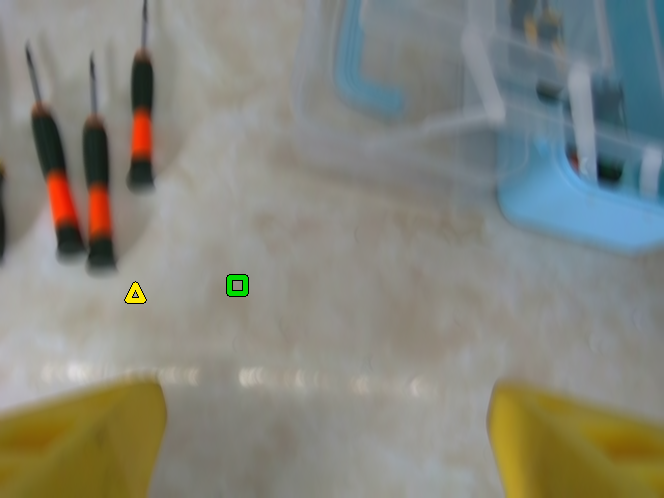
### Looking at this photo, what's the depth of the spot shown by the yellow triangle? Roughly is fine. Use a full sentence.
Relative to the camera, the spot shown by the yellow triangle sits at a depth of 9in.

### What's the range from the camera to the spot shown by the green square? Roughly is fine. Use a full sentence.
Looking through the camera, the spot shown by the green square is about 10in away.

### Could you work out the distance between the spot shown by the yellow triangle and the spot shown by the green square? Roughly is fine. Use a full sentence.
The distance separating the spot shown by the yellow triangle and the spot shown by the green square is roughly 2in.

